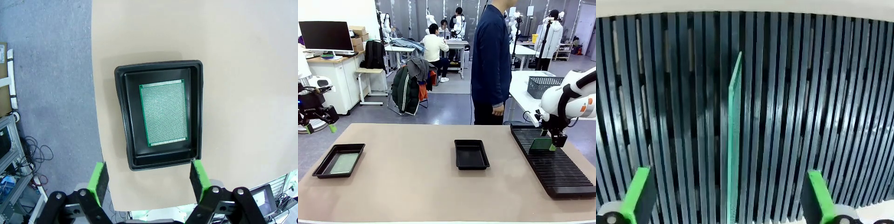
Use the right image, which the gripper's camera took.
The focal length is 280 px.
pixel column 724, row 86 camera range: 18.0 cm
pixel column 888, row 2 ↔ pixel column 727, row 172 distance: 19.6 cm
pixel column 599, row 202 depth: 19.6 cm
distant one of pixel column 888, row 2, pixel column 879, row 177: pixel column 879, row 177
